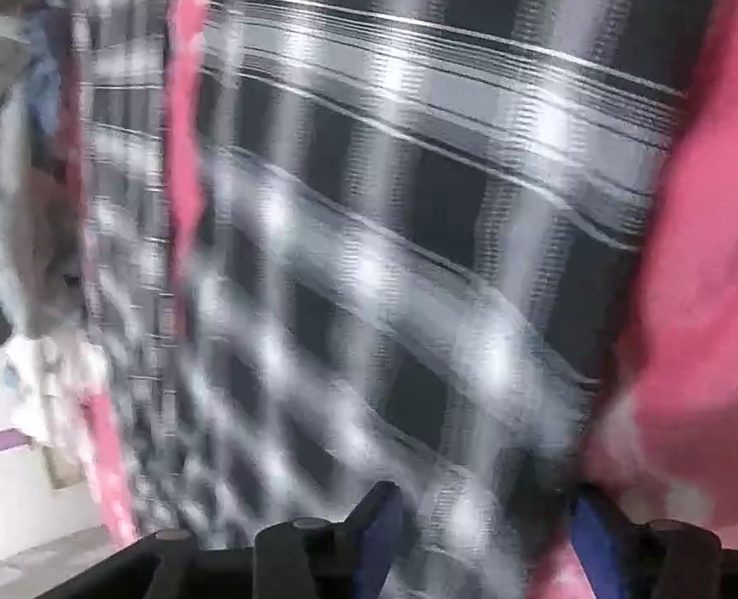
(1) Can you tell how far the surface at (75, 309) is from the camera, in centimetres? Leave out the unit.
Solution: 60.0
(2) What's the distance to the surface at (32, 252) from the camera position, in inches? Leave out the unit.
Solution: 23.2
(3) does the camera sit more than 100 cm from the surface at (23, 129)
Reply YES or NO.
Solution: NO
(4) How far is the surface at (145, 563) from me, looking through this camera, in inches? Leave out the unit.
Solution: 3.4
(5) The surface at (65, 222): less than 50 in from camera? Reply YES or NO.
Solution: YES
